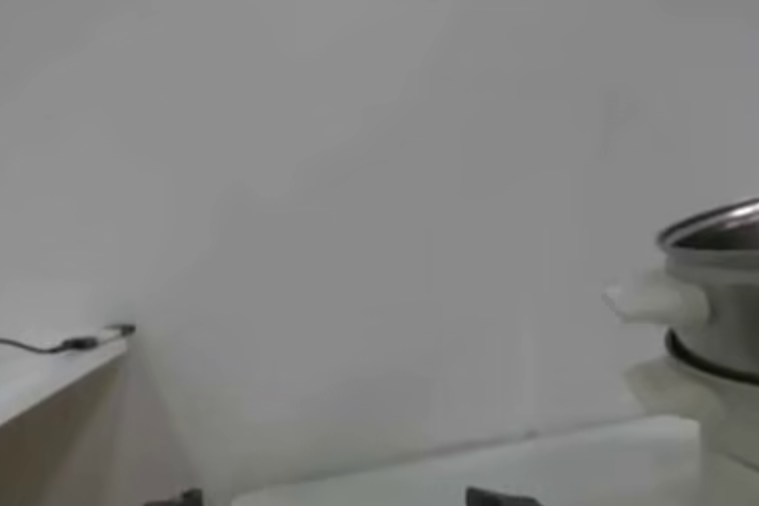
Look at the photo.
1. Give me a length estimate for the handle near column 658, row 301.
6.4 centimeters
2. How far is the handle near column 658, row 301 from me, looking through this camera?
39.0 centimeters
